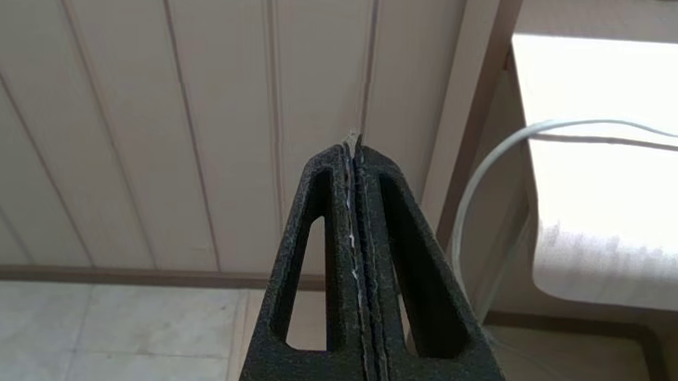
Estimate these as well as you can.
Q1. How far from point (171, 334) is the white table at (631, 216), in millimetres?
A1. 803

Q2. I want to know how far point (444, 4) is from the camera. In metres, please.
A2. 0.635

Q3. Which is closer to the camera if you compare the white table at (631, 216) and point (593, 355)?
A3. white table at (631, 216)

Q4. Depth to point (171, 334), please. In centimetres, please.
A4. 98.9

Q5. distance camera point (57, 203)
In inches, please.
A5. 34.7

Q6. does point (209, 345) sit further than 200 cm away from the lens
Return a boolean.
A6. False

